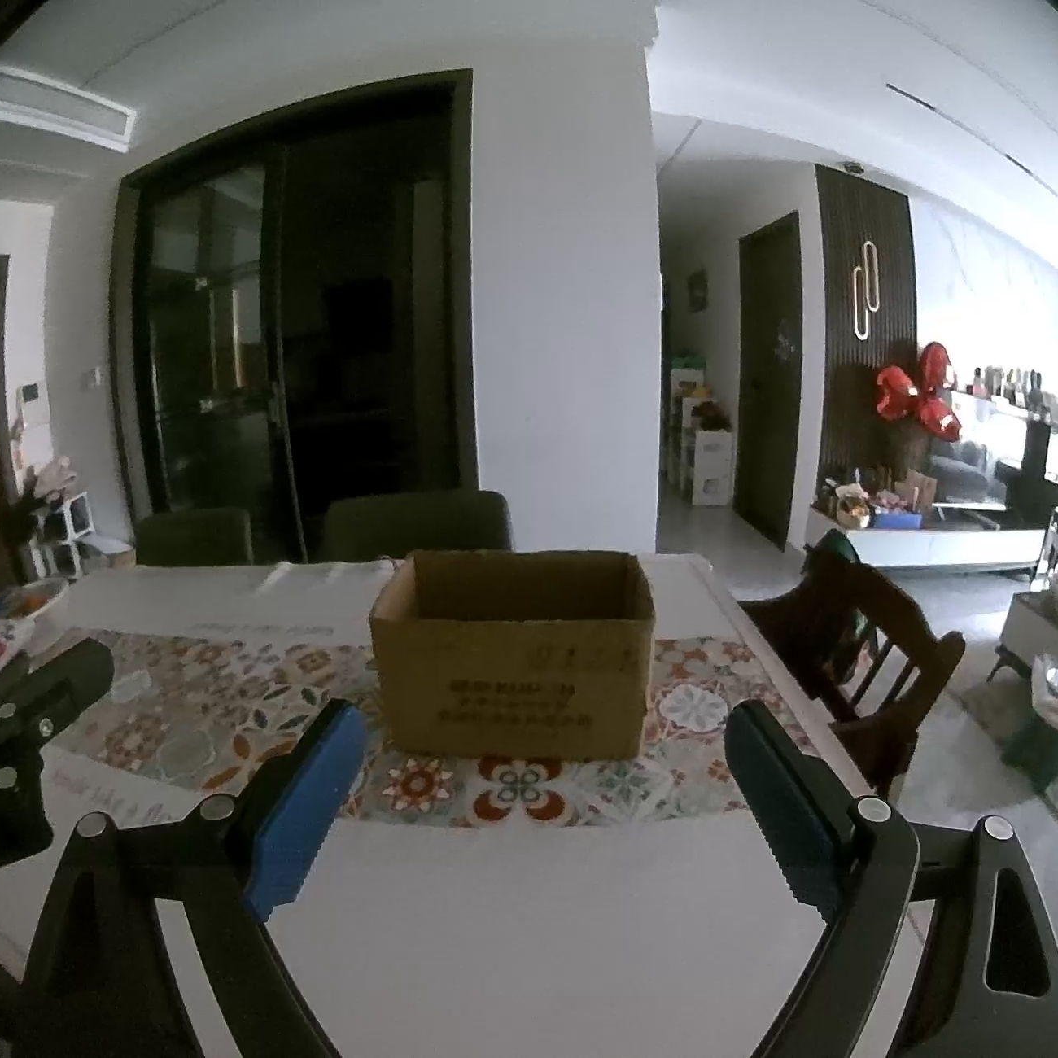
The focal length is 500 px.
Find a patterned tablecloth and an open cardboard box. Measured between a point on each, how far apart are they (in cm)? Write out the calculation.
Patterned tablecloth: at (229, 717), depth ≈ 47.3 cm
Open cardboard box: at (514, 652), depth ≈ 38.8 cm
Difference across the image ≈ 35.5 cm
Depth difference = 47.3 - 38.8 = 8.5 cm
Straight-line distance = sqrt(difference across the image^2 + depth difference^2) = sqrt(35.5^2 + 8.5^2) = 36.5 cm
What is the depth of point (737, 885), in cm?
29.7
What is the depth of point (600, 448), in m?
1.596
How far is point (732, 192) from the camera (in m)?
2.438
